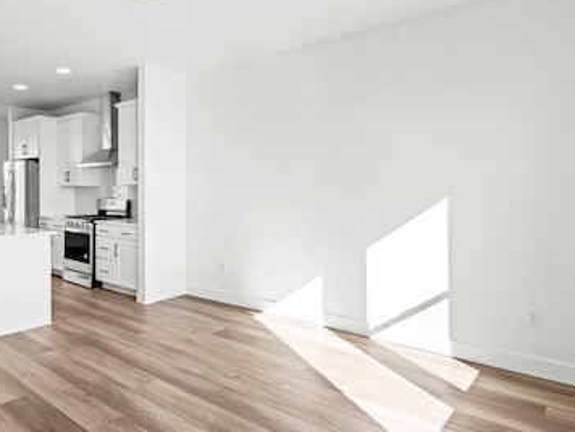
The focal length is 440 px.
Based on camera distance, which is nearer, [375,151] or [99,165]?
[375,151]

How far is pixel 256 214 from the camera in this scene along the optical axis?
467 centimetres

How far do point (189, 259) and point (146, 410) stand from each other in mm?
2883

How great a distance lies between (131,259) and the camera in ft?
16.2

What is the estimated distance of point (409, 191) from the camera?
3.81 metres

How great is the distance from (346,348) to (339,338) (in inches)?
9.2

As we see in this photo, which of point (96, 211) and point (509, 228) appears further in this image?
point (96, 211)

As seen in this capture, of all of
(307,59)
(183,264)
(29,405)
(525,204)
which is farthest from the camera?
(183,264)

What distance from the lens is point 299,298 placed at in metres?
4.42

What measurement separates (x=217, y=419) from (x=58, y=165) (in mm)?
5155

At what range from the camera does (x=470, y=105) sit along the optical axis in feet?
11.7

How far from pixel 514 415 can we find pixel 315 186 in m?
2.24

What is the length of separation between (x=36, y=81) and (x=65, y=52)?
1.39 metres

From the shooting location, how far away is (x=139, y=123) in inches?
185

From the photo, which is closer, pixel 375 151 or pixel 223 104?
pixel 375 151

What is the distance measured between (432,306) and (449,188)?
0.93 m

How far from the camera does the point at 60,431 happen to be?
2160 mm

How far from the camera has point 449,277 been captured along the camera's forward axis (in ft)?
12.1

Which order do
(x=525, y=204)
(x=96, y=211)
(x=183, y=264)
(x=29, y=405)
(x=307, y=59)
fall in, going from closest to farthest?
1. (x=29, y=405)
2. (x=525, y=204)
3. (x=307, y=59)
4. (x=183, y=264)
5. (x=96, y=211)

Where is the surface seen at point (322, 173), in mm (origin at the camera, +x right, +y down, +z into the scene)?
(288, -405, 4239)

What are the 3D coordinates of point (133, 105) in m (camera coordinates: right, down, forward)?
(-1.96, -1.40, 5.19)

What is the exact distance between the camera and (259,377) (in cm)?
307

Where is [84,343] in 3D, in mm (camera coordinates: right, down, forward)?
(-1675, 1055, 3386)
